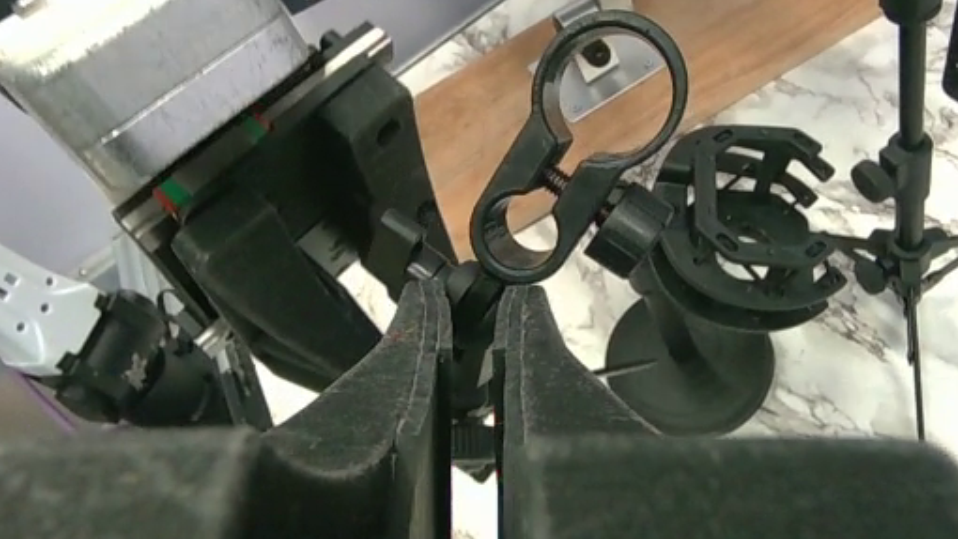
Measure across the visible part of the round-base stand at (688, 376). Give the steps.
Actual size ≈ 10.5 cm
Edge pixels: (608, 355), (766, 397)
Size in pixels = √((766 - 608)² + (397 - 355)²) = 163 px
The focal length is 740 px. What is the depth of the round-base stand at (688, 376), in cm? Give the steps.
Distance = focal length · actual size / size in pixels = 740 · 10.5 / 163 = 47.7 cm
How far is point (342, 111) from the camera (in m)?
0.178
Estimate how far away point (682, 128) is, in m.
0.606
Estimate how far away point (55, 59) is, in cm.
10.7
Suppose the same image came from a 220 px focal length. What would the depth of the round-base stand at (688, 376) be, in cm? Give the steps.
Distance = focal length · actual size / size in pixels = 220 · 10.5 / 163 = 14.2 cm
